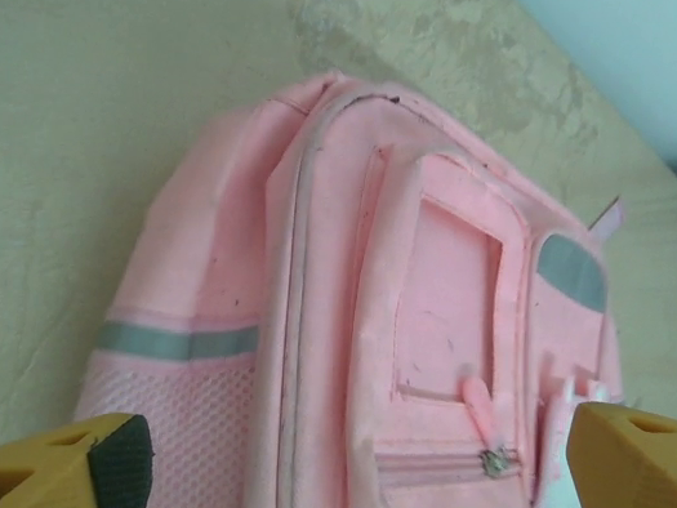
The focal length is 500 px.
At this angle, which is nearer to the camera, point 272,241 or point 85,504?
point 85,504

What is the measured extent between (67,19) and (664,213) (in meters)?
0.697

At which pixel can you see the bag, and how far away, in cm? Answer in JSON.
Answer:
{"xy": [366, 325], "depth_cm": 17.5}

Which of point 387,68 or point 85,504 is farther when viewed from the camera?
point 387,68

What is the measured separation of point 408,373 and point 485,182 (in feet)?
0.325

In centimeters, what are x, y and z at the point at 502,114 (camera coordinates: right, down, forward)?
(13.1, -11.2, 39.7)

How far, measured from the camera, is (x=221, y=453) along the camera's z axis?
149 mm

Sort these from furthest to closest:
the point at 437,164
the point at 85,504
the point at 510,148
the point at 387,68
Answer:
the point at 510,148 > the point at 387,68 > the point at 437,164 > the point at 85,504

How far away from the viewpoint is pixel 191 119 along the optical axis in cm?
22.3

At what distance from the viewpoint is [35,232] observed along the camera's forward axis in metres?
0.181

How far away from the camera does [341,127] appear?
18.4cm

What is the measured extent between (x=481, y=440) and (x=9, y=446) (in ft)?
0.586

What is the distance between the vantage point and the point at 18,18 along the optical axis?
18.2cm

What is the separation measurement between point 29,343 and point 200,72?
0.133m

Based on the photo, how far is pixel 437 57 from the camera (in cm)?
34.6

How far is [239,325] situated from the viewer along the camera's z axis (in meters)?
0.162

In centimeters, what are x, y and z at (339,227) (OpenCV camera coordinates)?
(0.0, -0.9, 17.6)

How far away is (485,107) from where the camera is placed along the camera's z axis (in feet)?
1.252
